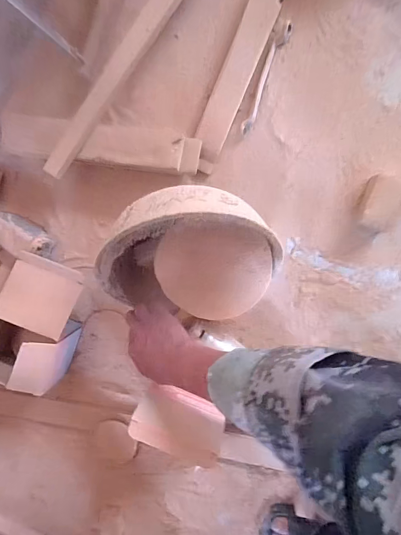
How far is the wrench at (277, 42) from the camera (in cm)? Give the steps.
Edges: (286, 19), (247, 132)
Actual span across the line of sight ~ 20.7 cm
Span in pixels = sqrt((286 - 247)**2 + (132 - 19)**2) = 120 px
Focal length ~ 350 px
Depth = focal length * actual span / span in pixels = 350 * 20.7 / 120 = 60.4 cm
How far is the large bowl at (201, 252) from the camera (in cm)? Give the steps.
Edges: (96, 257), (283, 257)
Actual span across the line of sight ~ 28.2 cm
Span in pixels = 283 - 96 = 187 px
Depth = focal length * actual span / span in pixels = 350 * 28.2 / 187 = 52.8 cm
